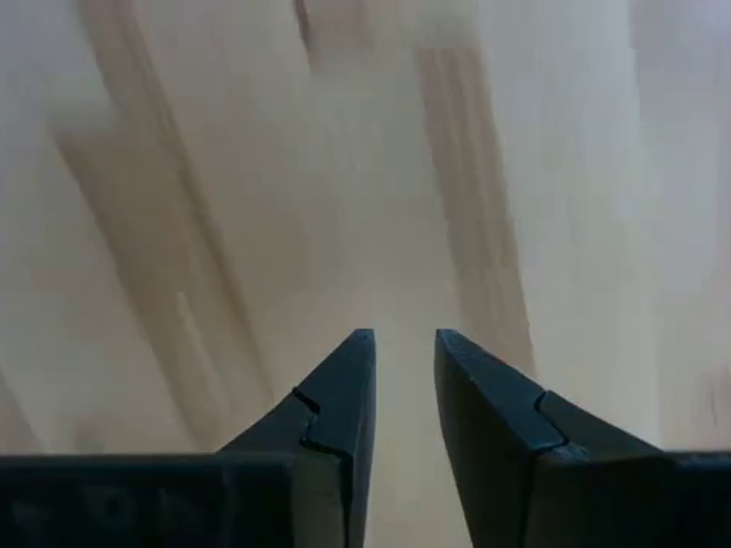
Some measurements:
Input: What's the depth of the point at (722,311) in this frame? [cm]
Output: About 16.0cm.
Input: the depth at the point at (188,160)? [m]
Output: Its depth is about 0.111m.
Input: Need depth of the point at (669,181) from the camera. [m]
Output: 0.144m.
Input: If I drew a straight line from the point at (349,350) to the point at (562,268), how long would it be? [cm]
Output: Straight line: 7.8cm.
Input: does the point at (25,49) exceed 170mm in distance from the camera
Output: no
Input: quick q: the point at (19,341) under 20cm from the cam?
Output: yes
